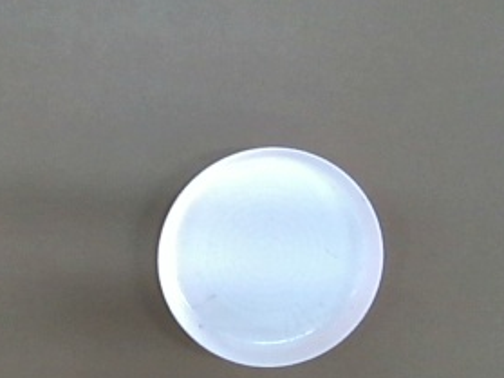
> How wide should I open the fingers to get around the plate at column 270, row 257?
Roughly 18.5cm
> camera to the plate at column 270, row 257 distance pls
Roughly 58.9cm
